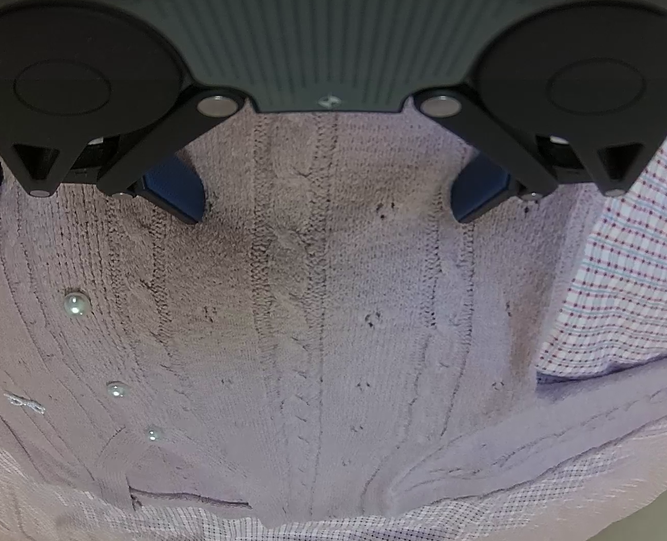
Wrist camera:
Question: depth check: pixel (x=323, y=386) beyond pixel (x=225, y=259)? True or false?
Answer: true

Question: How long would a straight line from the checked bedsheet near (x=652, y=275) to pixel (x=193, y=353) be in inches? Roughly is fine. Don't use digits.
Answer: ten inches

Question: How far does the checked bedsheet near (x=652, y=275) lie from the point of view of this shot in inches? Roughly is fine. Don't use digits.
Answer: six inches

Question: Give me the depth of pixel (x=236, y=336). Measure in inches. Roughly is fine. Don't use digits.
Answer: seven inches

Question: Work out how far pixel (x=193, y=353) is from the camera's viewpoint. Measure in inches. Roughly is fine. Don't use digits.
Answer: seven inches

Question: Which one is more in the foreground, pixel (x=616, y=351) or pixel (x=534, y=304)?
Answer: pixel (x=534, y=304)

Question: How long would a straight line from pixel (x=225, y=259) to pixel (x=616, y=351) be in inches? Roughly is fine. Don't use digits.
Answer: ten inches

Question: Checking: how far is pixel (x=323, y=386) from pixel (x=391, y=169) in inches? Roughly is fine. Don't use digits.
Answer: five inches

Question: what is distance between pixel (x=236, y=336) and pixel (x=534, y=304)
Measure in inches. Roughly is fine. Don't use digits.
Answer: six inches

